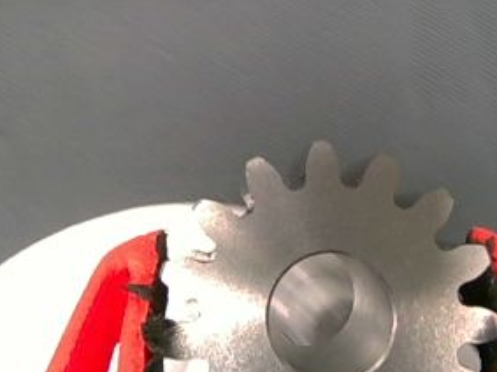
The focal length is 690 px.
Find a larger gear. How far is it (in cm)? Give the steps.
Location: (329, 321)
Opposite edges: (173, 333), (488, 311)
Size in the image = √((488 - 173)² + (333 - 311)²) = 316 px
True size ≈ 3.7 cm
Distance = focal length · true size / size in the image = 690 · 3.7 / 316 = 8.1 cm
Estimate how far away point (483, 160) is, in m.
0.158
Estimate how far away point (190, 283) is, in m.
0.081
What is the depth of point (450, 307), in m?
0.081
